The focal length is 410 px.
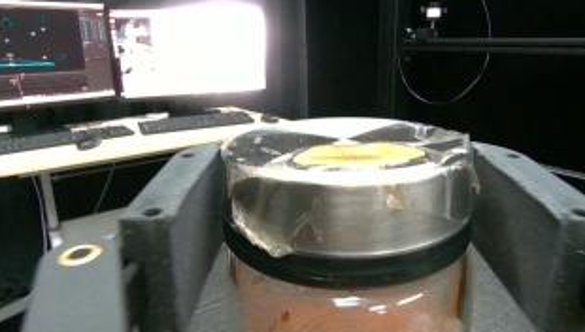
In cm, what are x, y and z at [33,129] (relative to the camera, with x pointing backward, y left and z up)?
(-189.7, 119.0, 16.9)

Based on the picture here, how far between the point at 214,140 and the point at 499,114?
3.454 ft

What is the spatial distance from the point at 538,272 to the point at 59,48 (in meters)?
2.12

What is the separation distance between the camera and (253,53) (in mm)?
2178

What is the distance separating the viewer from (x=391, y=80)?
139.5cm

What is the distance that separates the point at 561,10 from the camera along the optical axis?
1002 millimetres

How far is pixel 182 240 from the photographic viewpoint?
7.6 cm

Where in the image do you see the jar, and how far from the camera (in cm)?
(348, 206), 7.2 cm

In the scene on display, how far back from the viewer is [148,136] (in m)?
1.73

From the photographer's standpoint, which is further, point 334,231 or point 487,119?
point 487,119

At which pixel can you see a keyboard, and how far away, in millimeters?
(119, 131), 1783 millimeters

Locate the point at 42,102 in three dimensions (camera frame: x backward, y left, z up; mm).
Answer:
(-1802, 1092, 277)

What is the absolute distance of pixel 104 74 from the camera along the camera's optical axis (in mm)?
1951

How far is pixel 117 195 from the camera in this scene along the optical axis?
1619 millimetres

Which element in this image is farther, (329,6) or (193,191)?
(329,6)

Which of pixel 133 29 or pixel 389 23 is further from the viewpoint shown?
pixel 133 29

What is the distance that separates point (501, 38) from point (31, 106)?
184.2 cm

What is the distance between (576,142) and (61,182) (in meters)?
1.63

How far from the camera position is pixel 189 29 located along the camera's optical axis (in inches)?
80.79
